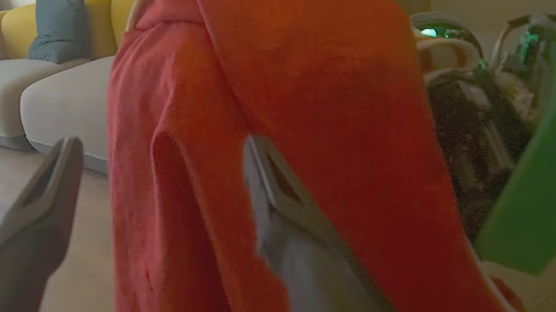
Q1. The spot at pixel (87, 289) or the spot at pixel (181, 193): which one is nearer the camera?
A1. The spot at pixel (181, 193).

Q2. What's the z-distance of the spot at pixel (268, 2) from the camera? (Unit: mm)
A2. ~139 millimeters.

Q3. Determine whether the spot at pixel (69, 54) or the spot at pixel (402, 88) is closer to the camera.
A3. The spot at pixel (402, 88).

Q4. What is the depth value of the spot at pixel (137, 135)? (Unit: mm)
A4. ~150 millimeters.

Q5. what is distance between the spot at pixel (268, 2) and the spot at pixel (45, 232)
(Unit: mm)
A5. ~102 millimeters.

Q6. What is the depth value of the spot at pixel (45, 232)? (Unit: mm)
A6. ~74 millimeters.

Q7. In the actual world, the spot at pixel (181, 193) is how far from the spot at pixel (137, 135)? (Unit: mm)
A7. ~32 millimeters.

